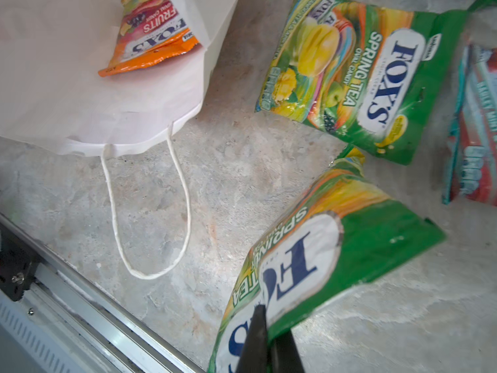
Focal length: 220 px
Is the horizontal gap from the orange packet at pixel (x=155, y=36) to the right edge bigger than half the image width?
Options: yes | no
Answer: yes
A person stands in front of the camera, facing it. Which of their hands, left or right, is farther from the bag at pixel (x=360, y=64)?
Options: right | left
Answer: right
